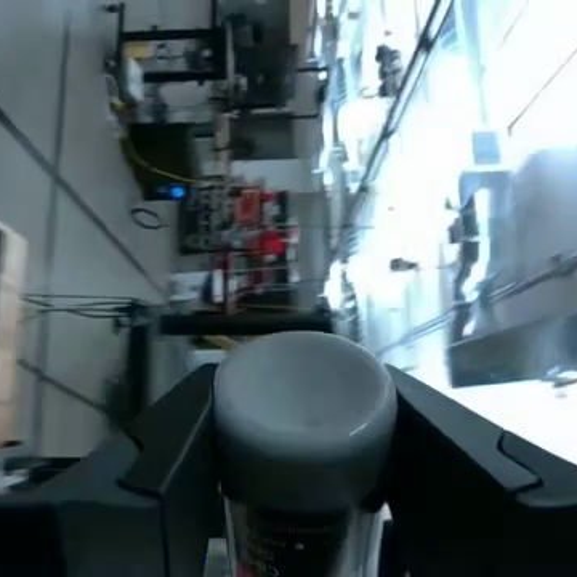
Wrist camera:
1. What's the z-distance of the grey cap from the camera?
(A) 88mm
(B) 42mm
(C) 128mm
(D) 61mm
A
